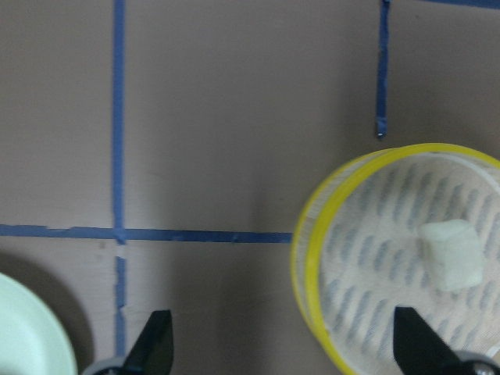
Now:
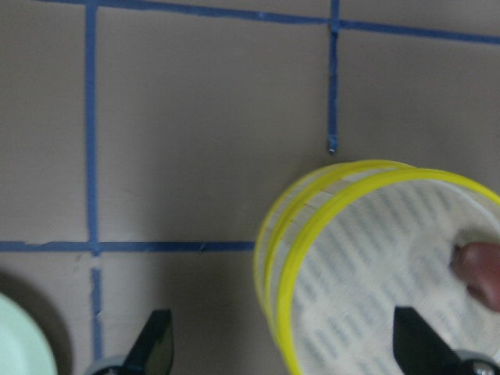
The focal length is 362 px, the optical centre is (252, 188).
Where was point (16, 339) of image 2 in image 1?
[34, 331]
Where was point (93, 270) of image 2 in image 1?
[118, 259]
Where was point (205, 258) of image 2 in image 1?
[238, 250]
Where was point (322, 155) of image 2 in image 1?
[369, 140]
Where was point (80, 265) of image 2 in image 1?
[104, 253]
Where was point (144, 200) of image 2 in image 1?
[174, 184]
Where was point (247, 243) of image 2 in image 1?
[284, 234]
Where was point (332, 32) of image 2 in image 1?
[383, 0]
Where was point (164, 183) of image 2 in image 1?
[195, 167]
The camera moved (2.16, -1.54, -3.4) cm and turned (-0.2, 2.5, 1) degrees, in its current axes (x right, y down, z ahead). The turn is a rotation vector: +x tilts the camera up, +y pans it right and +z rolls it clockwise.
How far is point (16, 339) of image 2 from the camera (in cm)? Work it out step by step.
In image 1: (34, 331)
Lens distortion: small
Corrected for the turn = (34, 331) rotated by (0.2, -2.5, -1) degrees = (15, 338)
Disparity in x = 15 - 16 = -1 px, too small to triangulate
Estimated depth: about 34.6 cm
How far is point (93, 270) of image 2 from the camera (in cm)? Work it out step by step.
In image 1: (118, 259)
Lens distortion: small
Corrected for the turn = (118, 259) rotated by (0.2, -2.5, -1) degrees = (101, 261)
Disparity in y = 261 - 270 = -9 px, too small to triangulate
Estimated depth: about 36.2 cm
